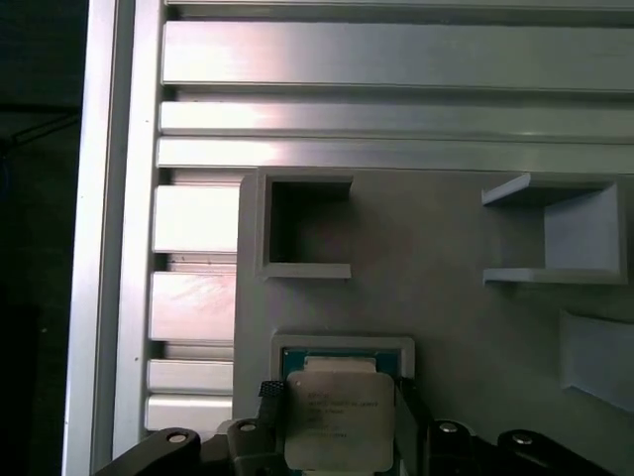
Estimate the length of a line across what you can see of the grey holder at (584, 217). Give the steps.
True span ≈ 3.7 cm
Opposite edges: (554, 283), (556, 179)
Span in the image = √((556 - 554)² + (283 - 179)²) = 104 px
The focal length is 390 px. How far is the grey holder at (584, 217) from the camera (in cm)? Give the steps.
Distance from the camera = focal length × true span / span in the image = 390 × 3.7 / 104 = 13.9 cm
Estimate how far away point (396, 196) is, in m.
0.175
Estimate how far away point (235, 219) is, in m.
0.182
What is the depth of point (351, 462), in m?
0.150
